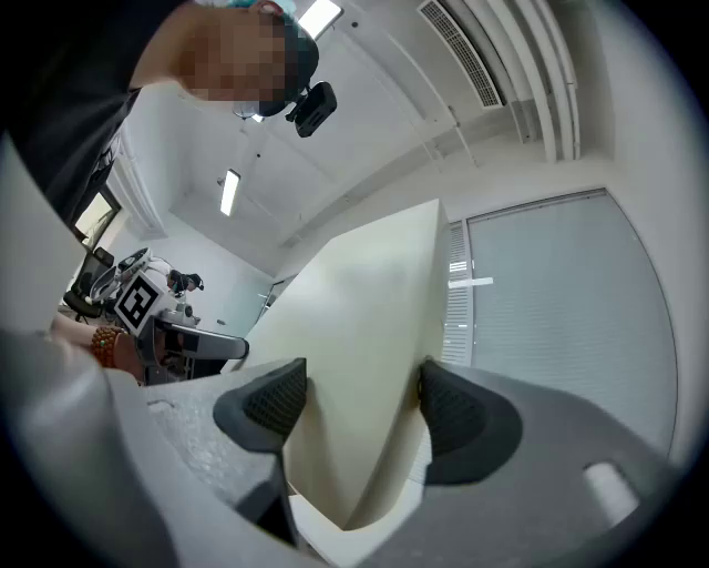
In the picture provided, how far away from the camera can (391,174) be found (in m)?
2.167

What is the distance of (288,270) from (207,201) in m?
2.932

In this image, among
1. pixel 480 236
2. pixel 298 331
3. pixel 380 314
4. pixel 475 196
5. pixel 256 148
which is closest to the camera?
pixel 380 314

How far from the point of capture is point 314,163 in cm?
220.6

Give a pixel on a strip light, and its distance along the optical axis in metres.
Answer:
(232, 192), 2.121 metres

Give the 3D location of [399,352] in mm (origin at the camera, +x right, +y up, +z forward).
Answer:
(24, -41, 88)

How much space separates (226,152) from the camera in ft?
6.668

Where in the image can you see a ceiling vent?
[472,62]

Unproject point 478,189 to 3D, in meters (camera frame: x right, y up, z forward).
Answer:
(1.065, 0.793, 1.169)

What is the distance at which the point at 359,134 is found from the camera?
1.715 meters

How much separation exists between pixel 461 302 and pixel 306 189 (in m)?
2.914

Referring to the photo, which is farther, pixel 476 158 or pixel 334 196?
pixel 334 196

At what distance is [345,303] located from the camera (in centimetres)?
13.1

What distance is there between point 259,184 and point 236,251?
1.885 meters

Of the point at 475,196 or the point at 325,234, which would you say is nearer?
the point at 475,196

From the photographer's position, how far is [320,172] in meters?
2.334

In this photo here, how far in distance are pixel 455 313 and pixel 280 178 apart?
3.187m

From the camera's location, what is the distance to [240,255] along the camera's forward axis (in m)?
3.730

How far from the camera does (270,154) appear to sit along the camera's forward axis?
6.896 feet
